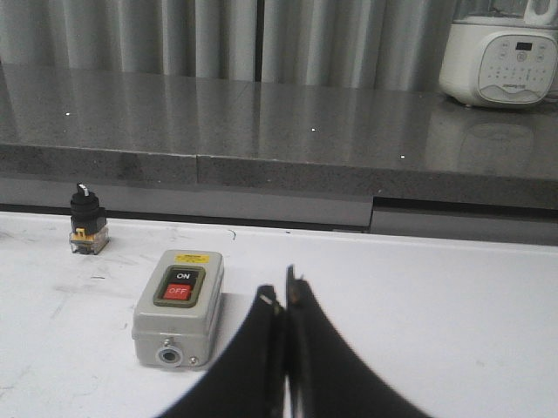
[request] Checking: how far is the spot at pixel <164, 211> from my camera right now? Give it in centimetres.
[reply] Estimated at 56.9 centimetres.
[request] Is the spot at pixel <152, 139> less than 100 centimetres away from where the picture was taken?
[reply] Yes
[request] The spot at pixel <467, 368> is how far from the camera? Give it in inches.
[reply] 14.0 inches or so.
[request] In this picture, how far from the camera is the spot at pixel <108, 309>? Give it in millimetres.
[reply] I'd estimate 398 millimetres.
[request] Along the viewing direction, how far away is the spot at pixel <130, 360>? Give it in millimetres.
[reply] 343 millimetres.
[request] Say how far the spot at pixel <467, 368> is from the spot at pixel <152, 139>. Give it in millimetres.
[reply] The distance is about 444 millimetres.
